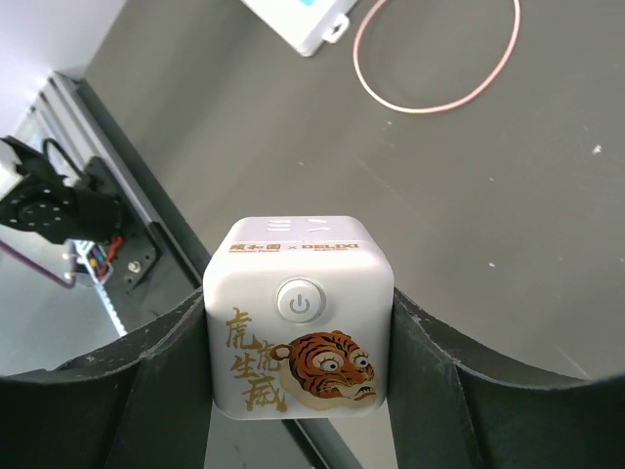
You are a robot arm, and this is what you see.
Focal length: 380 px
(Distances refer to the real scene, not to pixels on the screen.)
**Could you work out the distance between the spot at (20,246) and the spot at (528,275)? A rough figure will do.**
Around 71 cm.

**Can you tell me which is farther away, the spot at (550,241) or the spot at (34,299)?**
The spot at (34,299) is further.

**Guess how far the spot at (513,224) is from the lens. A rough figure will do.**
The depth is 29 cm.

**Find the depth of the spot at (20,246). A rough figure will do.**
That's 61 cm.

